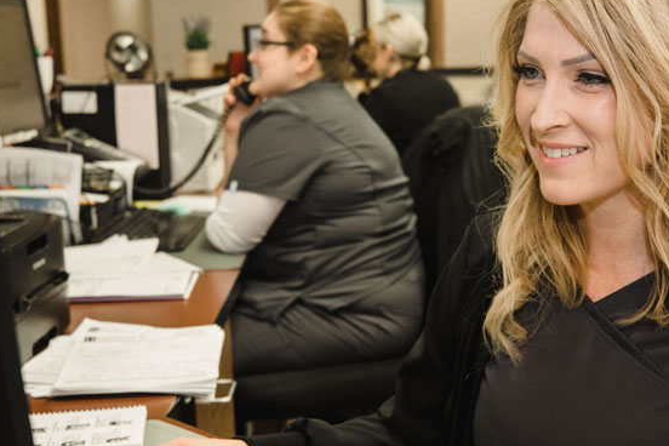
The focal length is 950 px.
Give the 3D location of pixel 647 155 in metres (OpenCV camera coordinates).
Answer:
(0.37, -0.08, 1.11)

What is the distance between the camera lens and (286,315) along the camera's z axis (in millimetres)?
2563

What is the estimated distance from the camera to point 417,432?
4.29 ft

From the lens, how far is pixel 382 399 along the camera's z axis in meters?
2.57

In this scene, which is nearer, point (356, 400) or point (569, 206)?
point (569, 206)

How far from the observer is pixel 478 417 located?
1223mm

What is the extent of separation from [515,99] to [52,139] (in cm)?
226

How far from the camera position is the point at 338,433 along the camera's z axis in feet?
3.96

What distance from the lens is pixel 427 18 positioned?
658 cm

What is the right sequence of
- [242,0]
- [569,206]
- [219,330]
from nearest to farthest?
[569,206], [219,330], [242,0]

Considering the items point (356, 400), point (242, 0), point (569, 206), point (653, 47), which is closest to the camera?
point (653, 47)

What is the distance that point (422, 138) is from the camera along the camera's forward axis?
280 centimetres

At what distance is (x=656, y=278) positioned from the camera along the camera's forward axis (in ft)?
3.76

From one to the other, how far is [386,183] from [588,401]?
1640mm

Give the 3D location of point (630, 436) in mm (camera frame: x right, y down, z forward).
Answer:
(342, 247, 1078)

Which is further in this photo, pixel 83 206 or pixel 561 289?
pixel 83 206

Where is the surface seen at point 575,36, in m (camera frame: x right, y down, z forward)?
(0.28, -0.22, 1.13)

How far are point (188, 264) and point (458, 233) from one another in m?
0.71

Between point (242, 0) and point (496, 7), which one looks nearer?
point (496, 7)

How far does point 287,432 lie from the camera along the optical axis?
1.18 m

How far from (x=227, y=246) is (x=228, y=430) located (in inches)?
25.6

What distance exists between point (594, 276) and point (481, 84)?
12.8ft

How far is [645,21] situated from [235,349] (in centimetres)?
161
